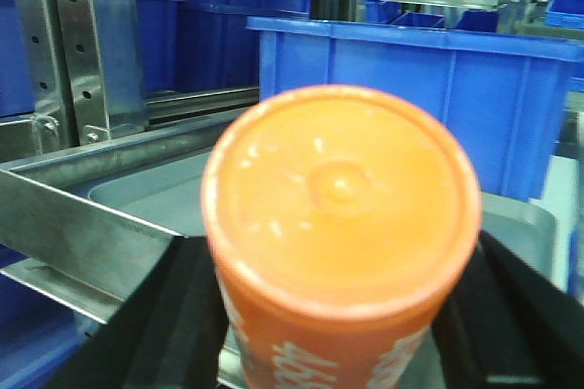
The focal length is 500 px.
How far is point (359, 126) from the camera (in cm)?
9.6
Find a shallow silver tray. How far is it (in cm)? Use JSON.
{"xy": [151, 192], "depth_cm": 45.8}
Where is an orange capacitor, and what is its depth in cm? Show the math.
Position in the image: (341, 198)
Opposite edges: (207, 236), (477, 236)
Size in the image = 477 - 207 = 270 px
Physical size ≈ 4.5 cm
Distance from the camera = focal length * physical size / size in the image = 500 * 4.5 / 270 = 8.3 cm
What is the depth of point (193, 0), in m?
0.894
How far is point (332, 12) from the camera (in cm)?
85.7
